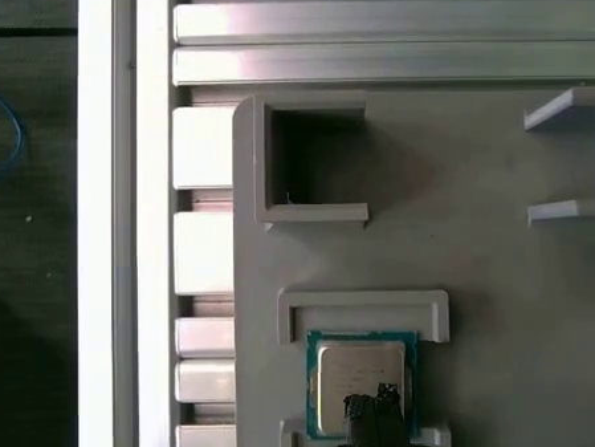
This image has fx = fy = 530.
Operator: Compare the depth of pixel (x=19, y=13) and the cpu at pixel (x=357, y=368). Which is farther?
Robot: Pixel (x=19, y=13) is the more distant one.
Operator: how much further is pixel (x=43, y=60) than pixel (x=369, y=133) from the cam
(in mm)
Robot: Around 924 millimeters, I think.
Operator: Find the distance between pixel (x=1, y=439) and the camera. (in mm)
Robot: About 1100 millimeters from the camera.
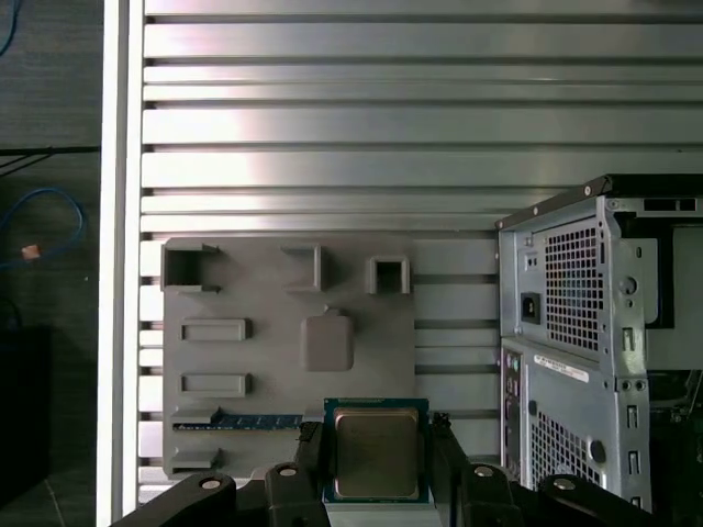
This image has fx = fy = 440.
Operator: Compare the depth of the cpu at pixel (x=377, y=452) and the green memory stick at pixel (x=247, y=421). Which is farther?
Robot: The green memory stick is the more distant one.
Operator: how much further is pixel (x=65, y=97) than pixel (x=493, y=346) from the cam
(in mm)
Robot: Around 877 millimeters, I think.
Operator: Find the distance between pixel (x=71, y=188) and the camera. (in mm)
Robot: About 1253 millimeters from the camera.
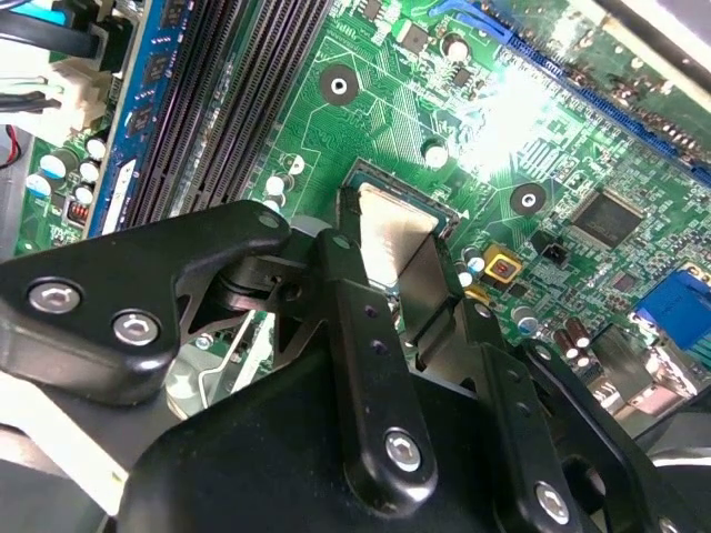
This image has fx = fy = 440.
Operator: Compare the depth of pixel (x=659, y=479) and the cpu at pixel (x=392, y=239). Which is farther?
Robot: The cpu at pixel (x=392, y=239) is the more distant one.
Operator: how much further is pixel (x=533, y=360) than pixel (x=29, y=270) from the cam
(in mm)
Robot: Around 52 millimeters, I think.
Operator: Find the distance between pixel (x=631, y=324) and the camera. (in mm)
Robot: About 178 millimeters from the camera.
